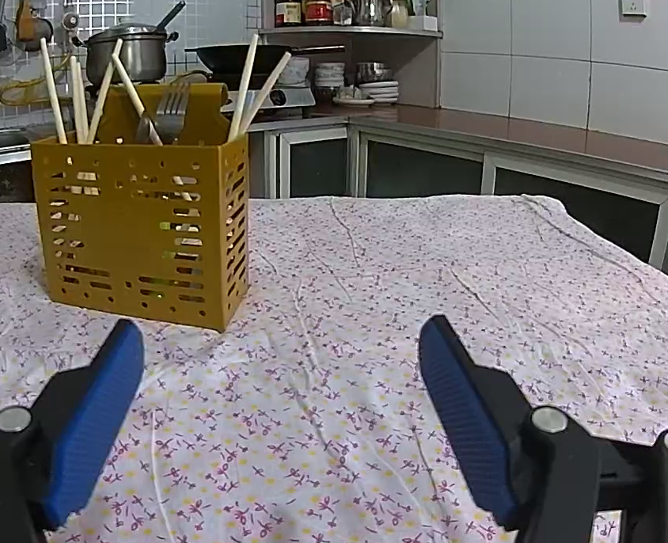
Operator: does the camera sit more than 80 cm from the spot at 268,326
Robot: No.
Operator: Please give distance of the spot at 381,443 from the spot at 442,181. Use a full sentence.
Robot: From the spot at 381,443 to the spot at 442,181 it is 124.1 cm.
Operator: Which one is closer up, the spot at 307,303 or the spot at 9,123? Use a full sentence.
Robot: In this photo, of the spot at 307,303 and the spot at 9,123, the one closer to the camera is the spot at 307,303.
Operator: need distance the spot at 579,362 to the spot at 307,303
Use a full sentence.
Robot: The estimated distance from the spot at 307,303 to the spot at 579,362 is 21.0 cm.
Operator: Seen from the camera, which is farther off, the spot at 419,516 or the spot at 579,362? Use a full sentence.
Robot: Of the spot at 419,516 and the spot at 579,362, the more distant from the viewpoint is the spot at 579,362.
